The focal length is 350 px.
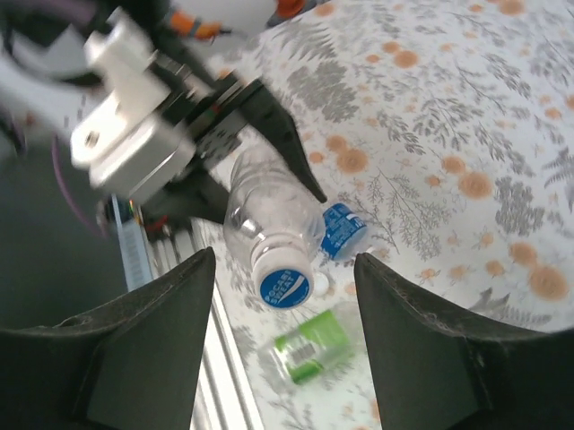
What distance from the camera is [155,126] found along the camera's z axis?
143mm

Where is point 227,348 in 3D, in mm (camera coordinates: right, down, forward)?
(-80, 174, 455)

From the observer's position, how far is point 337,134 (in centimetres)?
56.3

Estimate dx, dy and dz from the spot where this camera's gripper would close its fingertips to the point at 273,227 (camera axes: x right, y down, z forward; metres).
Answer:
(-0.006, -0.012, 0.042)

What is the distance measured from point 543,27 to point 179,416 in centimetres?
74.0

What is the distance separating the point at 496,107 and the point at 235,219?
0.489 m

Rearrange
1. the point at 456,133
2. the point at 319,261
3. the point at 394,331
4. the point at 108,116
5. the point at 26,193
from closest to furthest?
the point at 394,331
the point at 108,116
the point at 319,261
the point at 456,133
the point at 26,193

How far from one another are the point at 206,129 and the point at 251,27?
2.180 feet

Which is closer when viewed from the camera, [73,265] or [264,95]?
[264,95]

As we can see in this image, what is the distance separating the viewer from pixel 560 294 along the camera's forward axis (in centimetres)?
40.1

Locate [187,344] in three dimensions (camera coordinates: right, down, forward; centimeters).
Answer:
(-3.1, 4.1, 10.9)

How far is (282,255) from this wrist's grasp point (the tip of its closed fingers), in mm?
23

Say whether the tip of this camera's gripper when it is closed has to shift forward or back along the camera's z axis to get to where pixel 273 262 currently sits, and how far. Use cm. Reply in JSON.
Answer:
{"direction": "forward", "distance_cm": 2.0}

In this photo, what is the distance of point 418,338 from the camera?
7.6 cm

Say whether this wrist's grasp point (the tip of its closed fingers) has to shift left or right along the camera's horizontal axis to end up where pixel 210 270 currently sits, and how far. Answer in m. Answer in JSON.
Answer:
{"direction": "left", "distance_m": 0.029}

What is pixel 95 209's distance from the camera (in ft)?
1.975

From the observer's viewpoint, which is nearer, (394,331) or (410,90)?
(394,331)

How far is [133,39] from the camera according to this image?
0.126 meters

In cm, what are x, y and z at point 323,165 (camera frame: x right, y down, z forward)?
(5.3, -7.4, 54.4)

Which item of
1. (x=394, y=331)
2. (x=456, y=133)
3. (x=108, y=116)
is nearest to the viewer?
(x=394, y=331)

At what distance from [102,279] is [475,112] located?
62.2cm

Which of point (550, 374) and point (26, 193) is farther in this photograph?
point (26, 193)

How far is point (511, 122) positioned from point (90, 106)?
1.887 feet

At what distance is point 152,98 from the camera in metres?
0.141

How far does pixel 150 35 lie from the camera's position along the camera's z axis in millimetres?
217

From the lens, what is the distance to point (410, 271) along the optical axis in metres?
0.446

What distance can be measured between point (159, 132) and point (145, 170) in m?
0.020
